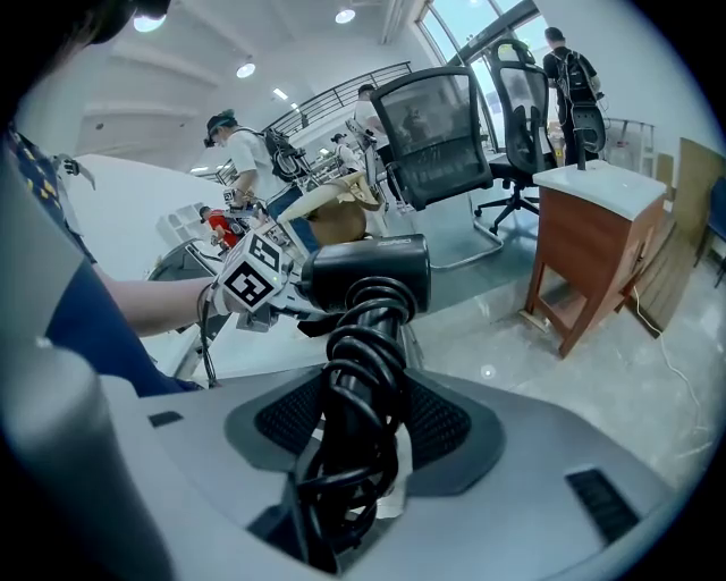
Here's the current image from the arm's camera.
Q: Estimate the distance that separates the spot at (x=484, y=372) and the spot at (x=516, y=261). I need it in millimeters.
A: 642 mm.
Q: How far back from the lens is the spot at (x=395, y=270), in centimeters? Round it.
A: 13 cm.
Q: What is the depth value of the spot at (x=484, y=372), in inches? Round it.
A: 28 in.
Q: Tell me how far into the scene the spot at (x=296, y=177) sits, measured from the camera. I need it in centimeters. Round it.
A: 95 cm.
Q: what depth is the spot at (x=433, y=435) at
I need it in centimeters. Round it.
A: 7 cm.
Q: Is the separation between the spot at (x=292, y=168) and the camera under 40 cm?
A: No.
